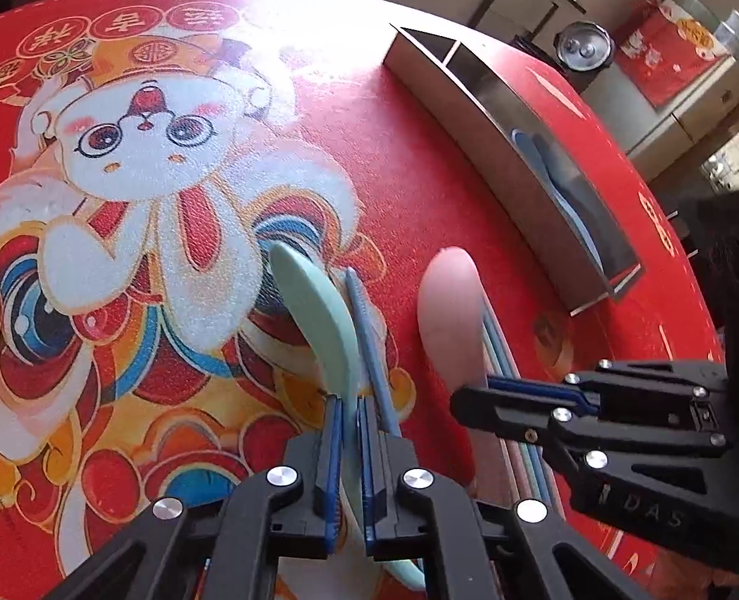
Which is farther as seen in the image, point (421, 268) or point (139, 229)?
point (421, 268)

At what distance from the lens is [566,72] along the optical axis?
1156 millimetres

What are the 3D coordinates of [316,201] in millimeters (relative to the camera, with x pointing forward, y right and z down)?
(185, -27, -51)

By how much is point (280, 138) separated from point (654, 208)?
60.6 cm

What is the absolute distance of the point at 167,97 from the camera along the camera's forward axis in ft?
0.589

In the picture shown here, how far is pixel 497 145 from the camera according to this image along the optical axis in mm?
231

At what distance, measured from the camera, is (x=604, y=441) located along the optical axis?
0.313 ft

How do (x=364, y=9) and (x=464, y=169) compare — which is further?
(x=364, y=9)

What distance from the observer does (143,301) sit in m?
0.129

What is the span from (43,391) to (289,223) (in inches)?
5.31

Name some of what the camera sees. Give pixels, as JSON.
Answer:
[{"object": "red box", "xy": [662, 50]}]

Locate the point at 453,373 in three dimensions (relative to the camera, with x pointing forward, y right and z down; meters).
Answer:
(0.153, 0.036, 0.031)

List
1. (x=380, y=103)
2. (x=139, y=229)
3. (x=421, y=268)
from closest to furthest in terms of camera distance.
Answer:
(x=139, y=229) → (x=421, y=268) → (x=380, y=103)

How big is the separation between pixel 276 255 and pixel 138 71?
188 mm

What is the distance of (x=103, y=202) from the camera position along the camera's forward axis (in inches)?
5.43

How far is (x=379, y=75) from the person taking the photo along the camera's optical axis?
0.274 m

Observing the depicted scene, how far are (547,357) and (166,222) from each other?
21.9cm

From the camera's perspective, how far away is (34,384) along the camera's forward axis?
9.6cm
